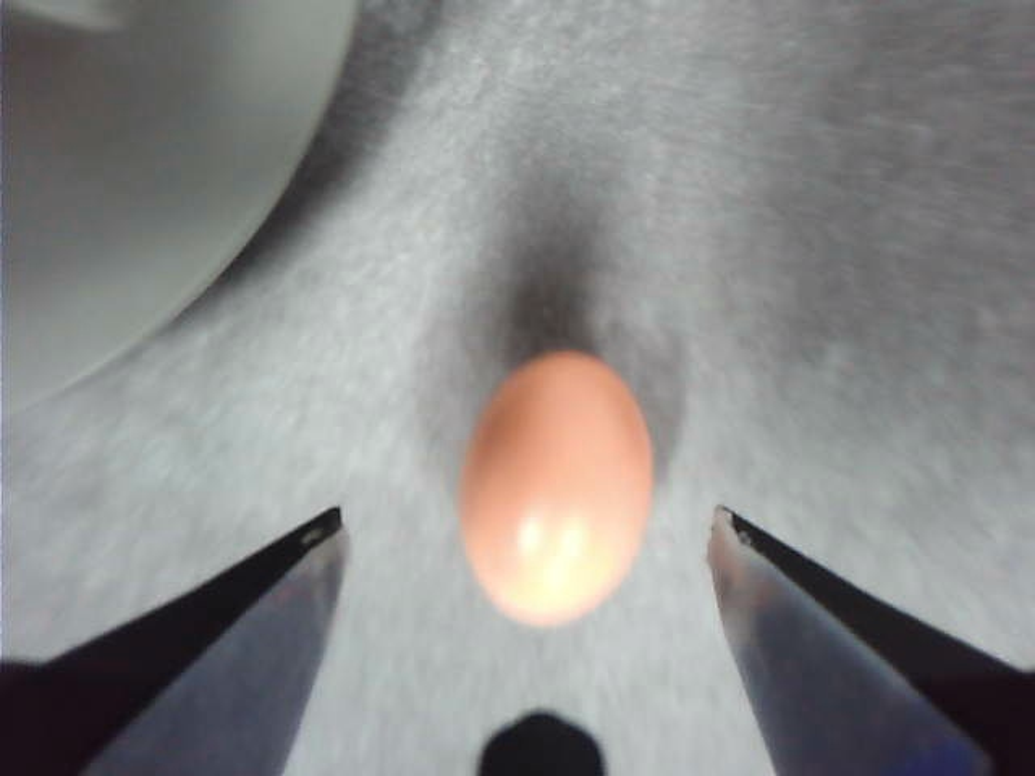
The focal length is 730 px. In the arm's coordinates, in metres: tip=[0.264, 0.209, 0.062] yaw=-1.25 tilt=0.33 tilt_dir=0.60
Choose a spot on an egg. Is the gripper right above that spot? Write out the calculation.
Egg: at (560, 485)
Spot straight below the gripper: (536, 508)
Offset right in the picture ~ 0.005 m
Offset up in the picture ~ 0.005 m
Picture right, in the arm's axes = (cos(yaw), sin(yaw)) = (cos(-1.25), sin(-1.25)) = (0.315, -0.949)
Picture up, in the arm's axes = (-sin(yaw), cos(yaw)) = (0.949, 0.315)
Move = offset right * picture right + offset up * picture up = 0.005 * (0.315, -0.949) + 0.005 * (0.949, 0.315) = (0.006, -0.003) m
Target = tip + move = (0.264, 0.209) + (0.006, -0.003) = (0.270, 0.206) m
Length of the move = sqrt(0.006**2 + (-0.003)**2) = 0.007 m
Lined up (within 0.02 m)? 0.007 < 0.02, so yes
